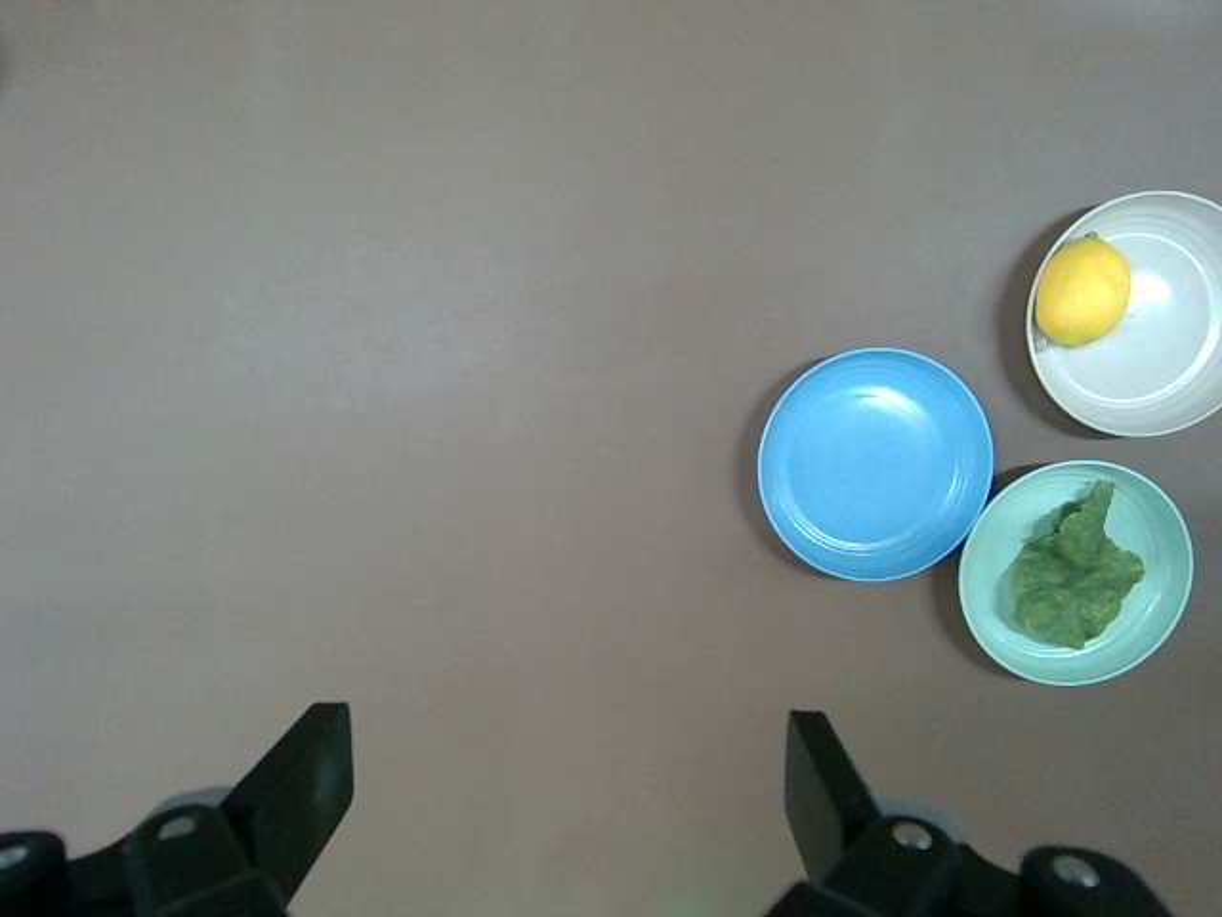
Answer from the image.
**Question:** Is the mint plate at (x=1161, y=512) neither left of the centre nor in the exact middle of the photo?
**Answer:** yes

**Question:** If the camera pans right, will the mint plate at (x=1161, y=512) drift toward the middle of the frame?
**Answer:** yes

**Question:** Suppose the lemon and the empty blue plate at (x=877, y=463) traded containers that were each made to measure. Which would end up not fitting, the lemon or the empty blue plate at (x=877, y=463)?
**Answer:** the empty blue plate

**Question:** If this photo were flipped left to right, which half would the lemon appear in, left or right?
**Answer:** left

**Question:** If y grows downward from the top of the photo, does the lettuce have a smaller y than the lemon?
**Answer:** no

